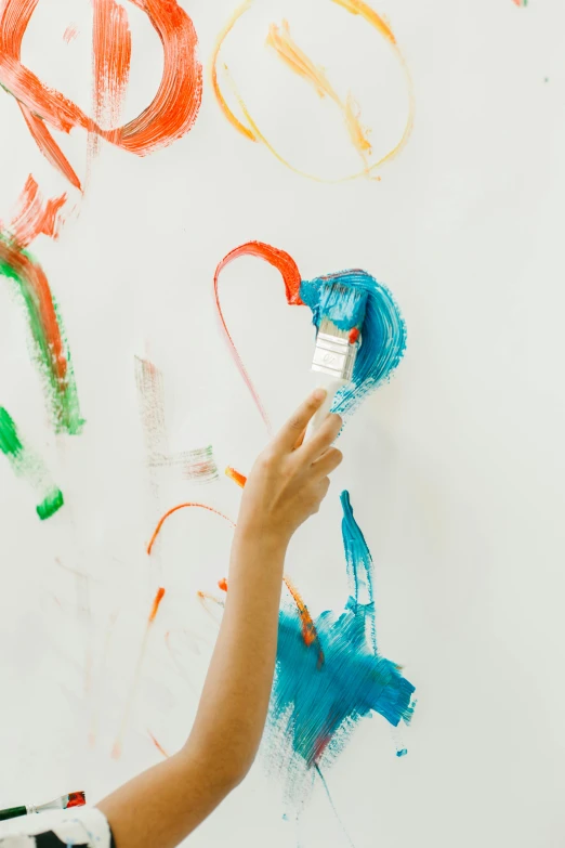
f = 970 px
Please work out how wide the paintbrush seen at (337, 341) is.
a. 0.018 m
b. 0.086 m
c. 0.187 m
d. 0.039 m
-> d
